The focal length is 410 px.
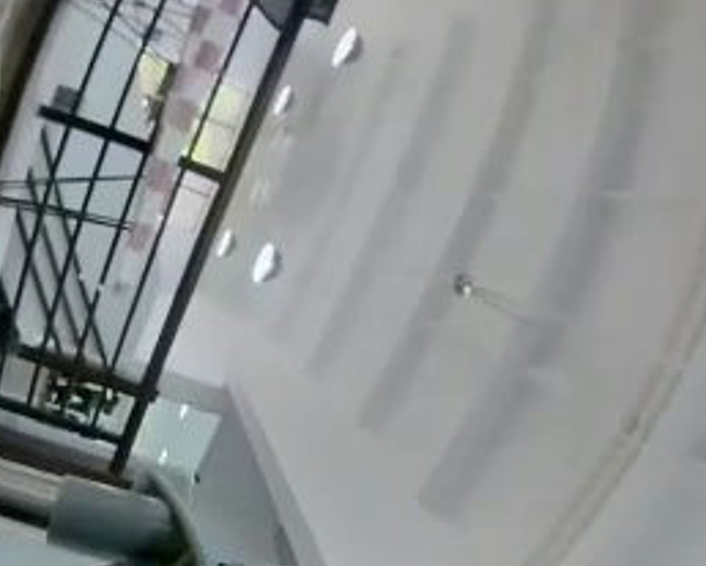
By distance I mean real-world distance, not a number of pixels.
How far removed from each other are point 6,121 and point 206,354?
399.8 centimetres

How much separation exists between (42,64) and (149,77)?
49.6cm

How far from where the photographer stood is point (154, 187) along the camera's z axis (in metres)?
1.046

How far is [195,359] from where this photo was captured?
15.110ft

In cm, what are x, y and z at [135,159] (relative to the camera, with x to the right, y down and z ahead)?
(-91.1, -58.8, 166.9)

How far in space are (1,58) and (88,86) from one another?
44.2cm

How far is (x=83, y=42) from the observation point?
1.437m

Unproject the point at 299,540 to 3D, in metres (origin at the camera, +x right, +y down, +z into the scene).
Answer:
(-0.229, 1.546, 2.243)

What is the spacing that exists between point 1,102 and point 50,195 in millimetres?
472

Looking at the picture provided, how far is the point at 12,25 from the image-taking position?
1.041 metres

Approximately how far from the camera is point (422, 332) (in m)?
3.858

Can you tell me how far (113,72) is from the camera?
5.001 feet

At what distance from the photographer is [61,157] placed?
1482 mm

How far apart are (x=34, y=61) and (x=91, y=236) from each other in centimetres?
89.2

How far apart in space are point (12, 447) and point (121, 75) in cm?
193.2

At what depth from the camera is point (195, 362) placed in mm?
4539

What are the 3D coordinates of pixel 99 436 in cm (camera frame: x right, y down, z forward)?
(-122.5, 75.6, 169.6)

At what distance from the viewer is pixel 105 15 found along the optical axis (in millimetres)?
1439
